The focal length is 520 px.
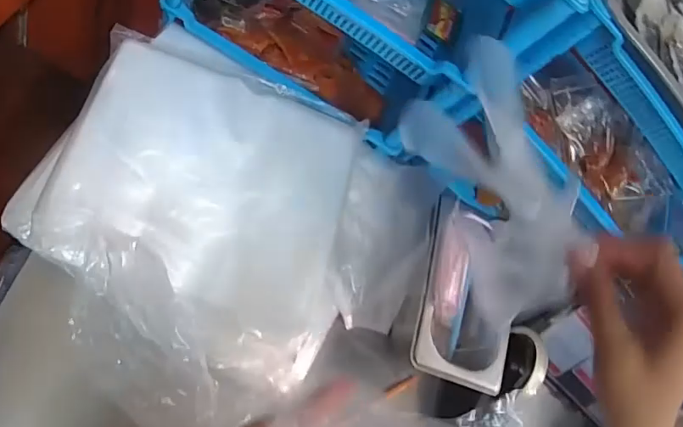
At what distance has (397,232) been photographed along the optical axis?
1.712 ft

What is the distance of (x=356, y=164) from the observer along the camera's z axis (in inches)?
20.79

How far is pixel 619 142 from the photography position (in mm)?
578

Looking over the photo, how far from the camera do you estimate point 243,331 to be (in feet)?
1.448

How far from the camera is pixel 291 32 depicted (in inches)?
23.25

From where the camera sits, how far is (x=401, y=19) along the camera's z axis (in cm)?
48.4

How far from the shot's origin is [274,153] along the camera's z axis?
0.487 m

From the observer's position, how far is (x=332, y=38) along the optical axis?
629 millimetres

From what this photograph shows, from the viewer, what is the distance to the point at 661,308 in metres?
0.194
